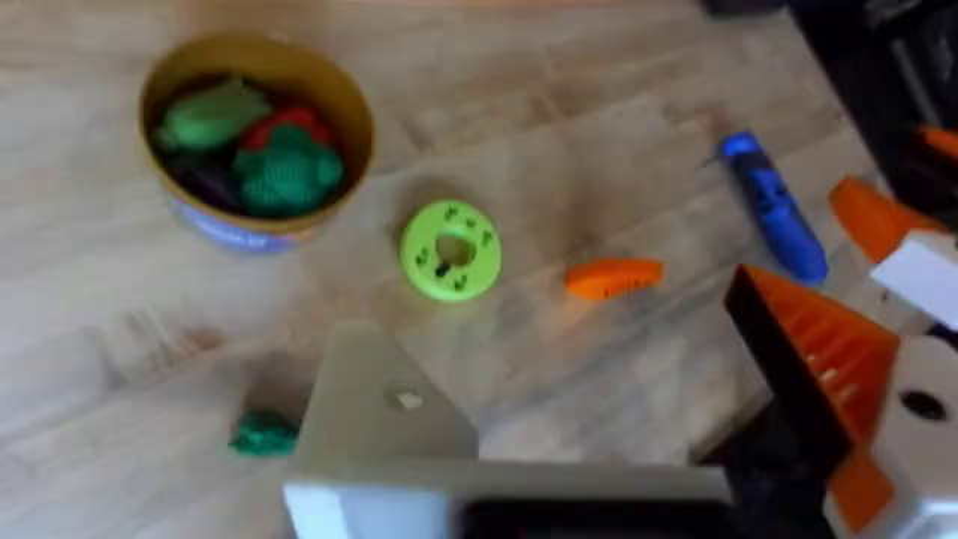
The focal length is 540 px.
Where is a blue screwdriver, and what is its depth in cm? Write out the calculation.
Location: (774, 207)
Edges: (730, 136), (818, 286)
Size in pixels = sqrt((818 - 730)**2 + (286 - 136)**2) = 174 px
True size ~ 21.9 cm
Distance = focal length * true size / size in pixels = 540 * 21.9 / 174 = 68.0 cm
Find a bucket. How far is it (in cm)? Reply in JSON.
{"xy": [255, 135], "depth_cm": 37.4}
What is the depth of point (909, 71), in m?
2.03
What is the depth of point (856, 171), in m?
0.85
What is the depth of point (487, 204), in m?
0.53
